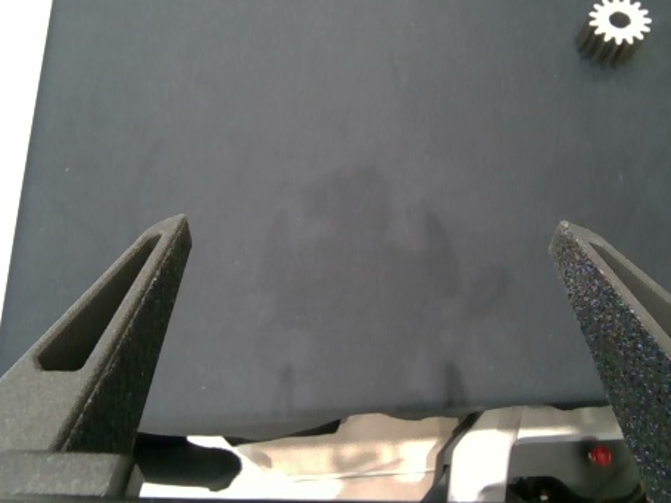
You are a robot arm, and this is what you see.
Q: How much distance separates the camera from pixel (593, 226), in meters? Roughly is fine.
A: Approximately 0.33m.
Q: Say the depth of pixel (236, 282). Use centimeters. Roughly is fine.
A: Close to 33cm.
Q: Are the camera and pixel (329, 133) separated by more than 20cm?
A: yes
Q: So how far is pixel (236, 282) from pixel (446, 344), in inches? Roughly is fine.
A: I get 6in.
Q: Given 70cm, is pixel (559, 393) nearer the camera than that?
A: yes
